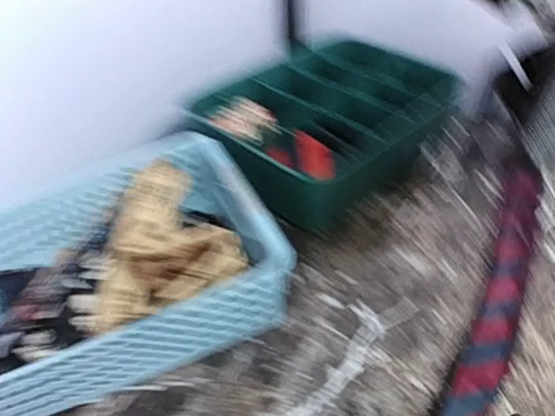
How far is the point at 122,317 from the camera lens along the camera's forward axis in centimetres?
36.0

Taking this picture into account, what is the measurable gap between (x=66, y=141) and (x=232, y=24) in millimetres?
337

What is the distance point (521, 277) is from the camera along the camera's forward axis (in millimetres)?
392

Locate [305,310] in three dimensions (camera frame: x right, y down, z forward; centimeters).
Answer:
(2.5, 9.2, 39.7)

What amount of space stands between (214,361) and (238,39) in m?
0.543

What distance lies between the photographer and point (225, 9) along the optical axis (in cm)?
66.8

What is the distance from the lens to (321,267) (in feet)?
1.422

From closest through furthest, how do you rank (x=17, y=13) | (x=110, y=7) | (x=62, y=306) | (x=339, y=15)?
(x=62, y=306) → (x=17, y=13) → (x=110, y=7) → (x=339, y=15)

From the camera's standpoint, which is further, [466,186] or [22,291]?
[466,186]

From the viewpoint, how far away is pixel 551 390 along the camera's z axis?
304 millimetres

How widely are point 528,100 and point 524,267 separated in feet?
0.731

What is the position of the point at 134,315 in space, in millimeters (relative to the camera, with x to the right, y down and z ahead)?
(-124, 92, 366)

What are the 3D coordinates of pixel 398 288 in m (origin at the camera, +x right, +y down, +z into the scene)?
(0.113, 0.075, 0.404)

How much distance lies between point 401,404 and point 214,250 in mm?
188

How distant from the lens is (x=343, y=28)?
758mm

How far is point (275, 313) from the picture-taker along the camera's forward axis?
14.84 inches

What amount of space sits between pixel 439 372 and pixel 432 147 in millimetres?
323

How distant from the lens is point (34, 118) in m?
0.467

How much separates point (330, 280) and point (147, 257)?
0.171m

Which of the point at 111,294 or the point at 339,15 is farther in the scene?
the point at 339,15

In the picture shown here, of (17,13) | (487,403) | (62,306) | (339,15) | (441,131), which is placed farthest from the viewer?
(339,15)

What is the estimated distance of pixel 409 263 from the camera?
16.73 inches
